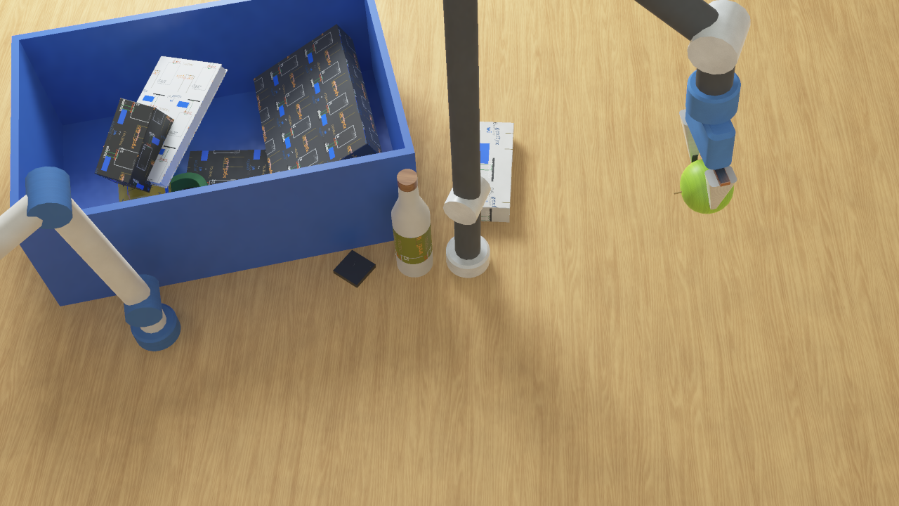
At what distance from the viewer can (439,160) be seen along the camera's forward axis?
1.85 meters

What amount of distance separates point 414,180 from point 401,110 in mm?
146

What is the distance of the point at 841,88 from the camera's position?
6.310 feet

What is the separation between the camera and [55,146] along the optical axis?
1.83m

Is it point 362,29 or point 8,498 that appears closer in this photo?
point 8,498

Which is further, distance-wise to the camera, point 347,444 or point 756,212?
point 756,212

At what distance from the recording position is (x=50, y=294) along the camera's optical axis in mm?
1717

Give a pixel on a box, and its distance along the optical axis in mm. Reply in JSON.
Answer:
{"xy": [316, 105], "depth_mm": 1783}

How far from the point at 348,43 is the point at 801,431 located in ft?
3.25

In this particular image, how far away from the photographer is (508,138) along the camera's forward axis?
182.3 cm

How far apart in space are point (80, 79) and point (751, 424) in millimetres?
1257

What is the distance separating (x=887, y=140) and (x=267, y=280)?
1109 mm

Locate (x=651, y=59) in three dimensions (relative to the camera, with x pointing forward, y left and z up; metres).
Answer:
(1.973, -0.380, 0.364)

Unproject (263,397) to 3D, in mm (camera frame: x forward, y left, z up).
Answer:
(1607, 285, -221)

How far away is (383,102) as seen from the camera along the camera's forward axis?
1.87 metres

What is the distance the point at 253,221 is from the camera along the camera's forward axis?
1.63 m

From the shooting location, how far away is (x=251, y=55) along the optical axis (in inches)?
73.78

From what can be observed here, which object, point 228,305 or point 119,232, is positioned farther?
point 228,305
